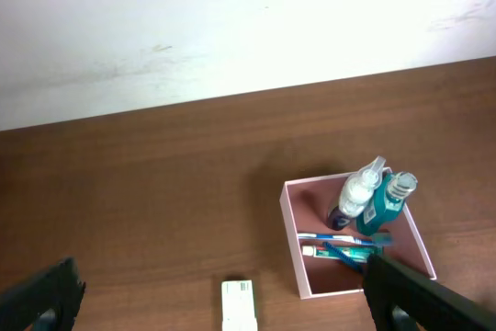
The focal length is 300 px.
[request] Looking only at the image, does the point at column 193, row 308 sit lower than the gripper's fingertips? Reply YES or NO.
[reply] YES
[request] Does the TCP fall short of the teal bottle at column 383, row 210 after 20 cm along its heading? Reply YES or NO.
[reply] YES
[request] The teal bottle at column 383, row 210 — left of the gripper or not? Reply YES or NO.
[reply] NO
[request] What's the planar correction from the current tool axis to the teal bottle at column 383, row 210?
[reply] right by 24.4 cm, down by 19.3 cm
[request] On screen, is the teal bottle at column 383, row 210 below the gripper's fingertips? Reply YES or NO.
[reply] NO
